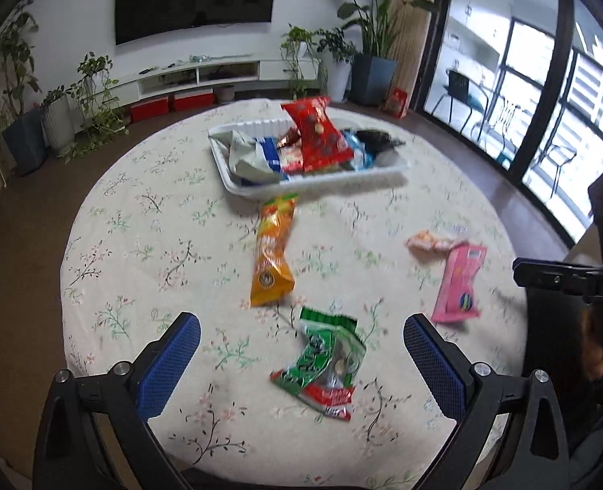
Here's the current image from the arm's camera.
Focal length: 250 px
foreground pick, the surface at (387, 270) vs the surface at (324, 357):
surface at (324, 357)
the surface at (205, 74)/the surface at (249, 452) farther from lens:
surface at (205, 74)
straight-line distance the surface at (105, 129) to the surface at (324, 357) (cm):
211.0
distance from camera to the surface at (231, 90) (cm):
173.1
